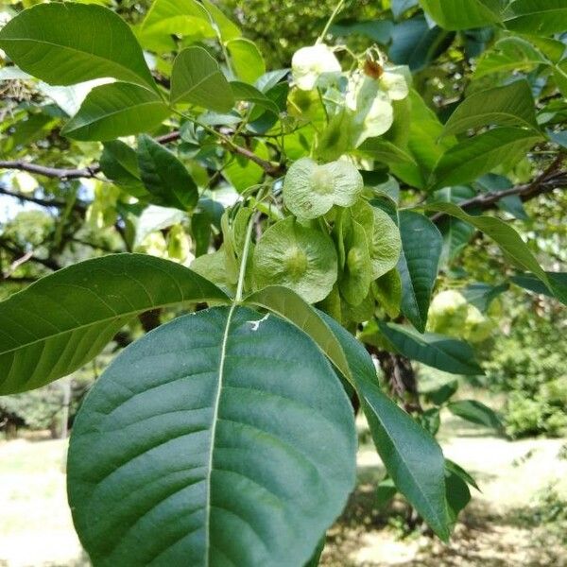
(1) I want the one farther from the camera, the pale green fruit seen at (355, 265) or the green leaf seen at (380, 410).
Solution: The pale green fruit is more distant.
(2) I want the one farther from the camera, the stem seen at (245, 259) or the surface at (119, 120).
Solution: The surface at (119, 120) is more distant.
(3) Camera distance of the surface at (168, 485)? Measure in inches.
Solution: It's about 7.4 in away.
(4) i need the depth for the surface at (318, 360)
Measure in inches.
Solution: Somewhere near 7.9 in.
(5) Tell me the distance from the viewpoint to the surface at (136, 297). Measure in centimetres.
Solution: It's roughly 23.1 cm from the lens.
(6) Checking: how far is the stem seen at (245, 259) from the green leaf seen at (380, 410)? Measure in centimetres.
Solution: About 6.5 cm apart.
